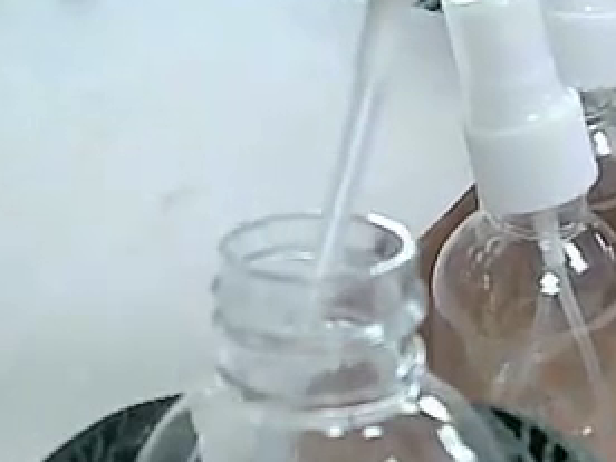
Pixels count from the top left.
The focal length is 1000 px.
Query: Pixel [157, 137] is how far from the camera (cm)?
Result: Somewhere near 46.6 cm.
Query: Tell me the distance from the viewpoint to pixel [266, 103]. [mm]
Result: Close to 486 mm.
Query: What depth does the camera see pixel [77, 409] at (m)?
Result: I'd estimate 0.315 m.
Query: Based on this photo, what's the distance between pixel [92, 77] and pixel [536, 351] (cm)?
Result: ~37.9 cm
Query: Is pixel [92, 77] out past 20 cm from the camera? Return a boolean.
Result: True
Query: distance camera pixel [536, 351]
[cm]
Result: 20.0 cm.
